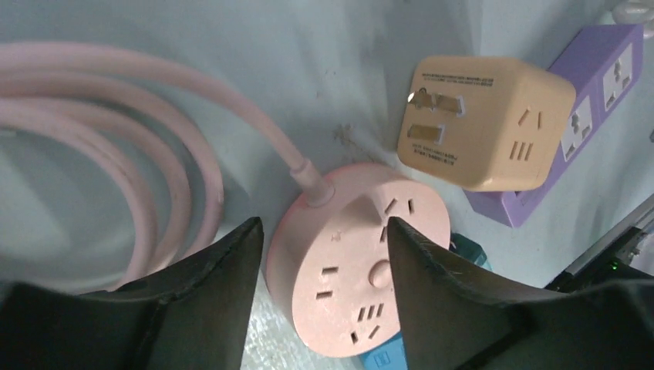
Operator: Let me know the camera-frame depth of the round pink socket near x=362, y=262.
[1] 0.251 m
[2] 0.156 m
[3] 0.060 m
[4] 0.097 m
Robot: [2]
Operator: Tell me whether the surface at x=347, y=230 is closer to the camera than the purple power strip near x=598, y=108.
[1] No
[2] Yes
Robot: [2]
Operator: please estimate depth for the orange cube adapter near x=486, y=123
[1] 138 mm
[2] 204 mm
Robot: [1]
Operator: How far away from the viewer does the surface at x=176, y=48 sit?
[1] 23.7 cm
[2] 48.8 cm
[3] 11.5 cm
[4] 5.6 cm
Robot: [3]
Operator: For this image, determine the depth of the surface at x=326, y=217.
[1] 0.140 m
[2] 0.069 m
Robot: [1]
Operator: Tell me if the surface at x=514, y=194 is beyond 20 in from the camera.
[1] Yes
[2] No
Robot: [2]
